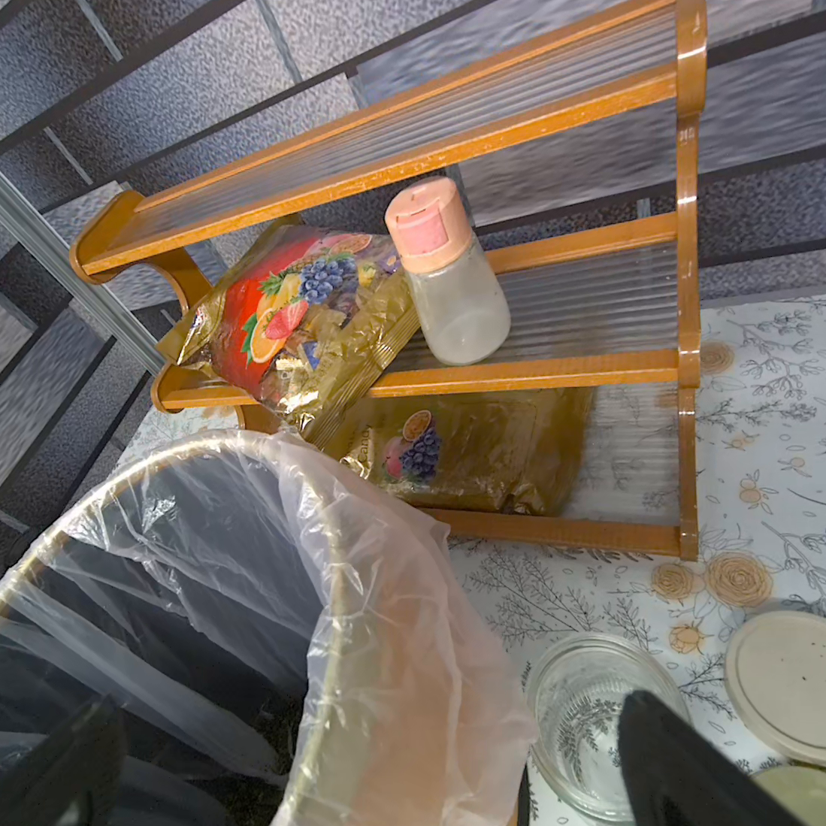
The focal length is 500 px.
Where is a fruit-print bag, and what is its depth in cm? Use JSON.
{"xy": [305, 322], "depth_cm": 41.2}
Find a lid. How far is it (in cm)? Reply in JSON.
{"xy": [806, 679], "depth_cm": 30.4}
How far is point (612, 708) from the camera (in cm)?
34.9
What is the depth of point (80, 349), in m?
0.83
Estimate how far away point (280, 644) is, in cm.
36.5
